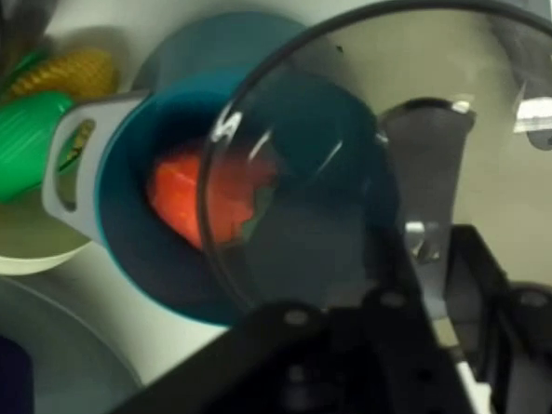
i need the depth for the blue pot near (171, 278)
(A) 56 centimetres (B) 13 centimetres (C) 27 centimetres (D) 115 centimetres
(C)

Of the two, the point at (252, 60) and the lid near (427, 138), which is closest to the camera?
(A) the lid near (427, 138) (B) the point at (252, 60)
(A)

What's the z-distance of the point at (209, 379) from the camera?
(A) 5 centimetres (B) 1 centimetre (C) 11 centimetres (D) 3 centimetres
(C)

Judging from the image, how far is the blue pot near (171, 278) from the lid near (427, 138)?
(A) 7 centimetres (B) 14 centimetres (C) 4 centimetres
(B)

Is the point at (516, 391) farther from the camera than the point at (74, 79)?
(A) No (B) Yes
(A)

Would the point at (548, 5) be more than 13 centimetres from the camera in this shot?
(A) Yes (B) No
(A)

